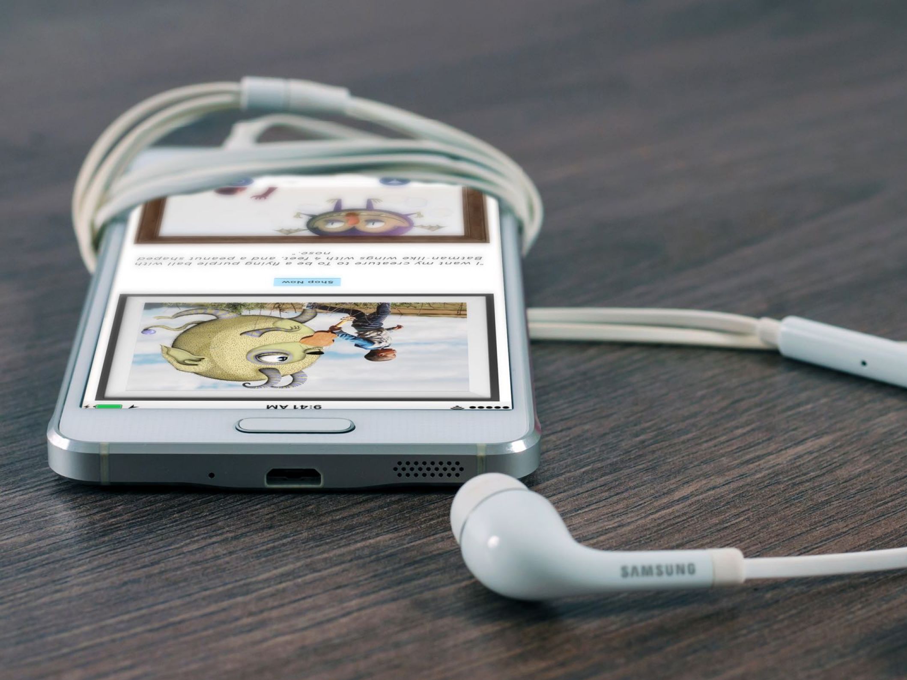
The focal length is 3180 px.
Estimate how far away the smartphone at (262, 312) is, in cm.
44.3
